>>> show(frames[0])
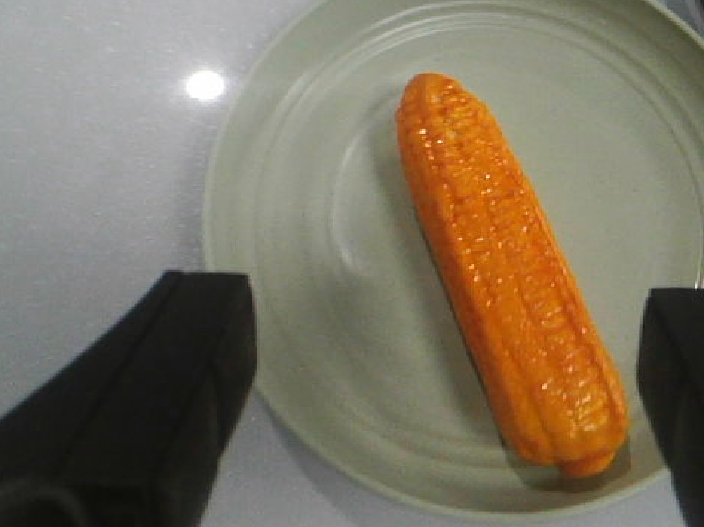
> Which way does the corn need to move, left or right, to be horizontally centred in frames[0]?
left
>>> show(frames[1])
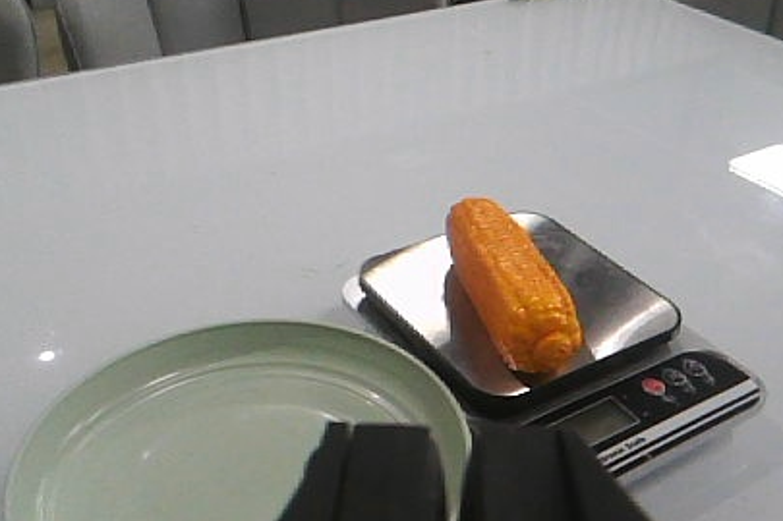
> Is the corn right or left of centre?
right
